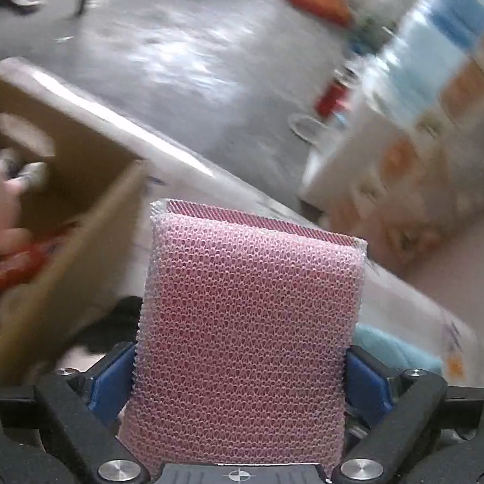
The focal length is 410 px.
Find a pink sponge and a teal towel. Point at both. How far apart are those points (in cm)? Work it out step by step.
Pink sponge: pixel (250, 304), depth ≈ 12.5 cm
Teal towel: pixel (396, 353), depth ≈ 34.3 cm
Difference in the image plane ≈ 15.4 cm
Depth difference = 34.3 - 12.5 = 21.8 cm
Distance = √(difference in the image plane² + depth difference²) = √(15.4² + 21.8²) = 26.7 cm
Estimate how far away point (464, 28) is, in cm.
59.8
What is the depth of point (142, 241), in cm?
37.7
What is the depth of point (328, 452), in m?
0.120
